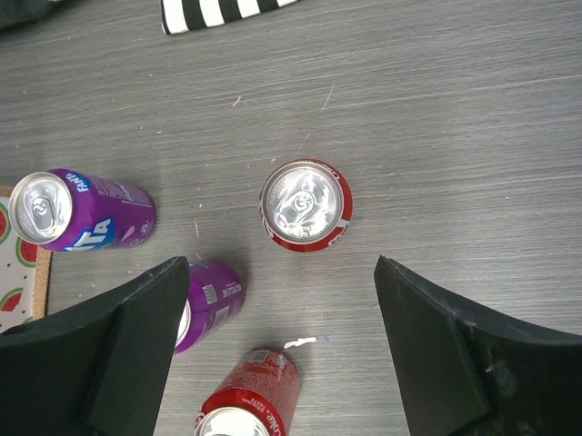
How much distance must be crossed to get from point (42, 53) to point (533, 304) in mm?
567

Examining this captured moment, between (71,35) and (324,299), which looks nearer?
(324,299)

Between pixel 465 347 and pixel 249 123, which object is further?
pixel 249 123

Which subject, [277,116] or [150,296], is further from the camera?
[277,116]

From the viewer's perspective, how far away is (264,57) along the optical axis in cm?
35.9

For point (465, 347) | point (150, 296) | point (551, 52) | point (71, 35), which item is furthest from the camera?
point (71, 35)

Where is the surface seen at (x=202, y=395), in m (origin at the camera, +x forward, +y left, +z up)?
(0.353, 0.083, -0.173)

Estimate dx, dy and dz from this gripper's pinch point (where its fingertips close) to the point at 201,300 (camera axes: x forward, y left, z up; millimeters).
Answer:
(101, 57, -37)

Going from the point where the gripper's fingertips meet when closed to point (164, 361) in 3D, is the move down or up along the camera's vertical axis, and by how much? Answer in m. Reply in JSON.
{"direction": "down", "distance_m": 0.030}

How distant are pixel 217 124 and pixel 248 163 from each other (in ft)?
0.171

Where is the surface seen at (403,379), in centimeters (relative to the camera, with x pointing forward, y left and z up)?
(11.6, -3.8, -5.1)

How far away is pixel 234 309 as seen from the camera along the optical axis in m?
0.321

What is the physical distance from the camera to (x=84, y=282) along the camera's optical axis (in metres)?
0.379

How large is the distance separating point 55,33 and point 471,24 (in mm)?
439

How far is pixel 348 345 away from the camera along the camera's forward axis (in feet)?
1.094

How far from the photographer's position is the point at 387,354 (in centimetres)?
32.7

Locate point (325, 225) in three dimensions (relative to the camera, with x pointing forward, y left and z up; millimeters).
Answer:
(229, -25, -2)

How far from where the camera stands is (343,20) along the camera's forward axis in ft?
1.142

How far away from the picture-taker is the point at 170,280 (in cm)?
12.7

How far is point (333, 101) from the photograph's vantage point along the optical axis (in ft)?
1.136

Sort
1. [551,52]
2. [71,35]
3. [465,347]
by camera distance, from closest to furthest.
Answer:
1. [465,347]
2. [551,52]
3. [71,35]

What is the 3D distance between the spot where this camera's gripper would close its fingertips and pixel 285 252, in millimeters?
198

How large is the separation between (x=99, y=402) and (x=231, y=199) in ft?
0.936

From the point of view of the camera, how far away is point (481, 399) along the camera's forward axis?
6.9cm

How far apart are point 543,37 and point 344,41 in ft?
0.585

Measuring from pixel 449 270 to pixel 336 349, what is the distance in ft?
0.418

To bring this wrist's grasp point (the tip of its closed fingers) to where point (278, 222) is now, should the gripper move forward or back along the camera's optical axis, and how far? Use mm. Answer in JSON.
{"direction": "forward", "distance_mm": 84}
